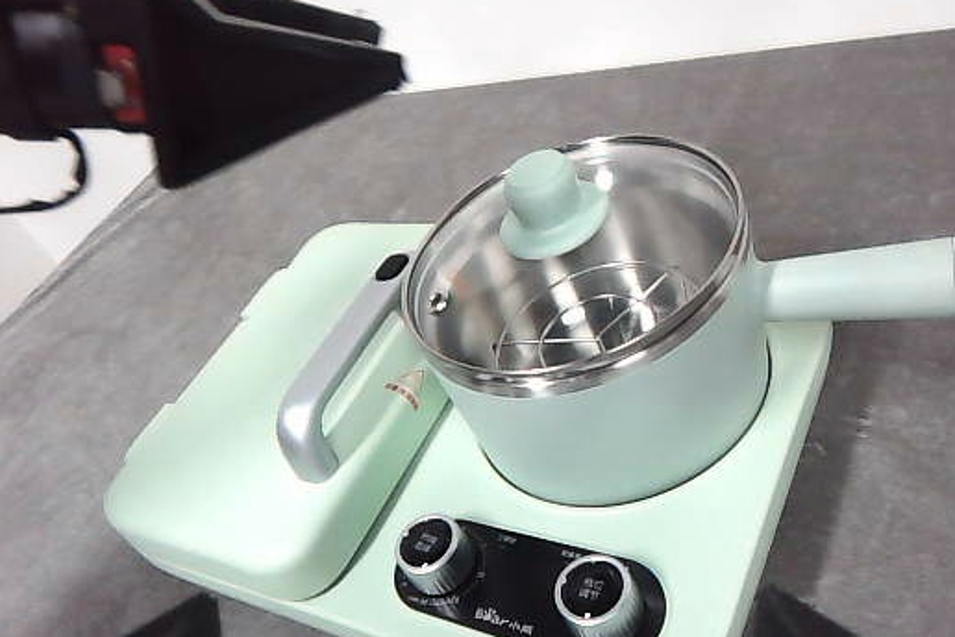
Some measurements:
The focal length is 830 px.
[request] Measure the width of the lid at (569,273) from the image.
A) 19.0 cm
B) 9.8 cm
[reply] B
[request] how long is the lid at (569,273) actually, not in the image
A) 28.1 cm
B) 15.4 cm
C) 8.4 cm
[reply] B
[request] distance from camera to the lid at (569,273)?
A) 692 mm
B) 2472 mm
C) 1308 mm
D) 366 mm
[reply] D
